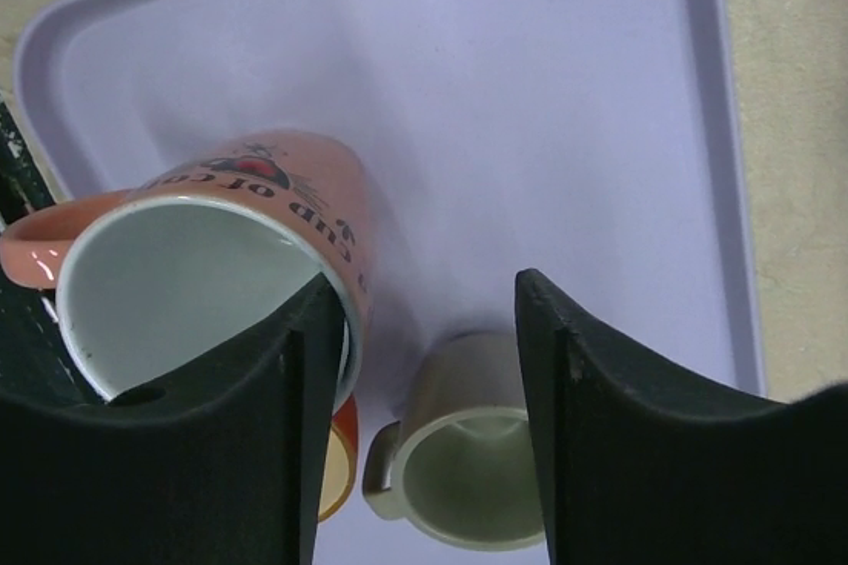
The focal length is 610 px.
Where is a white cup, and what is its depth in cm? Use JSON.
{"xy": [457, 459], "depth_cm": 23.7}
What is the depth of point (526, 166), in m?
0.210
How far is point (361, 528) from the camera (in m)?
0.286
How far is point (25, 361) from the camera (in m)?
0.249
